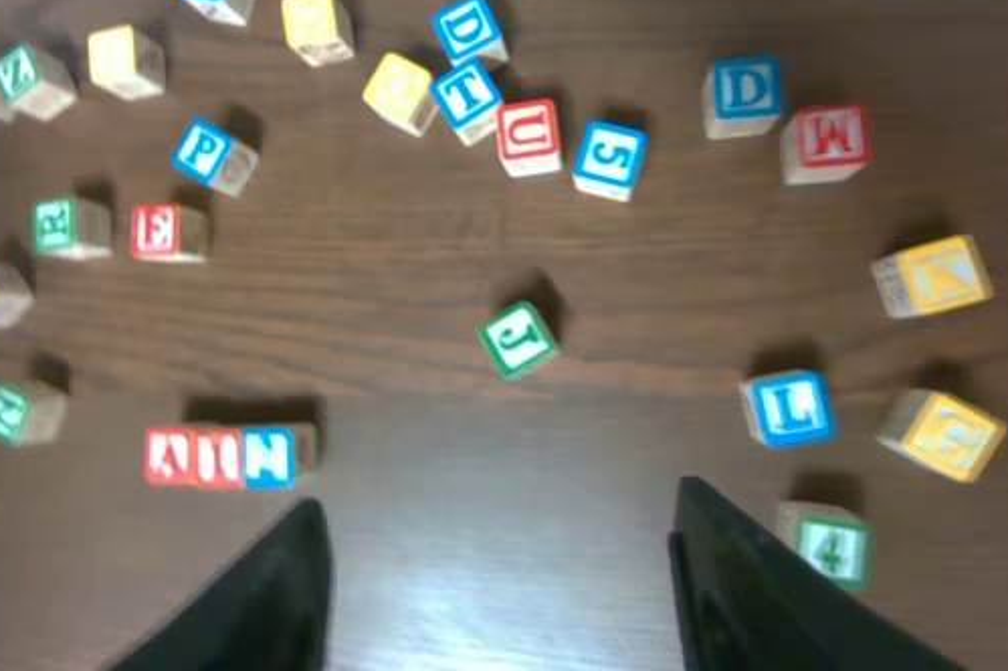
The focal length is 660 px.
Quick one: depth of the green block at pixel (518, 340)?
roughly 13.1 inches
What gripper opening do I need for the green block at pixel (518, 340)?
roughly 1.2 inches
